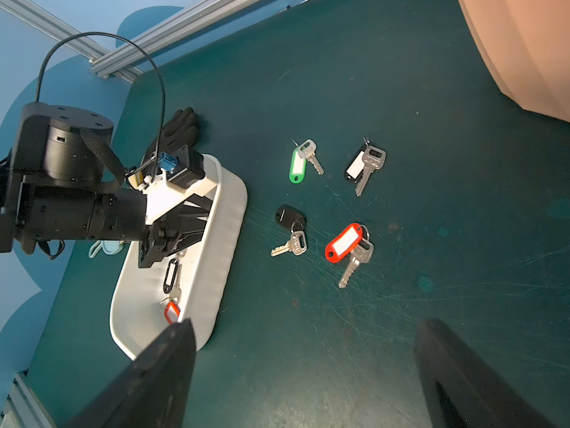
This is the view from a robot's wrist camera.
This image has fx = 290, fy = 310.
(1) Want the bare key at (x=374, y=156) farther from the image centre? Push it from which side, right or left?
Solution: Left
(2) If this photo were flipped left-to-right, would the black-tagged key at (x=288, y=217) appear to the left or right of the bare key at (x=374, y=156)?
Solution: Right
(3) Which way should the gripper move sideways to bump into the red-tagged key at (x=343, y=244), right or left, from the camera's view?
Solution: Right
